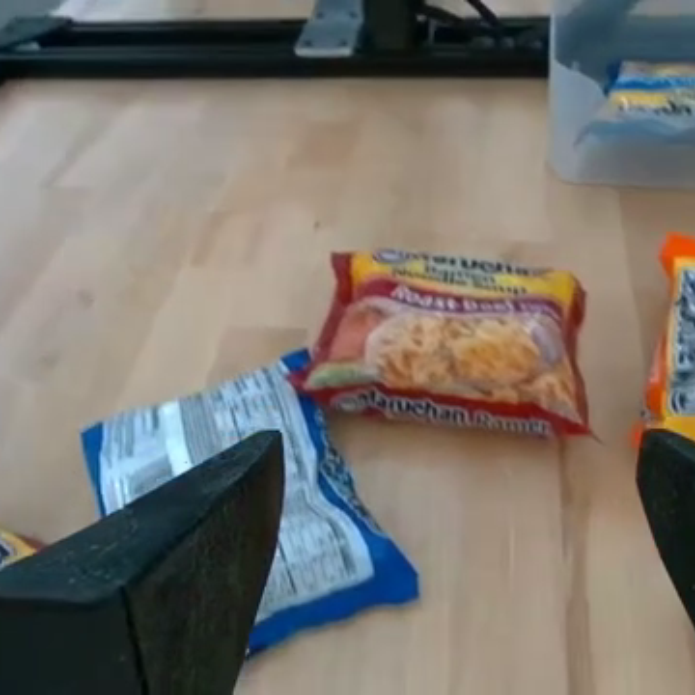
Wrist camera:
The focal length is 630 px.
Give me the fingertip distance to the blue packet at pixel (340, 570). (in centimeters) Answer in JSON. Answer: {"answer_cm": 15.4}
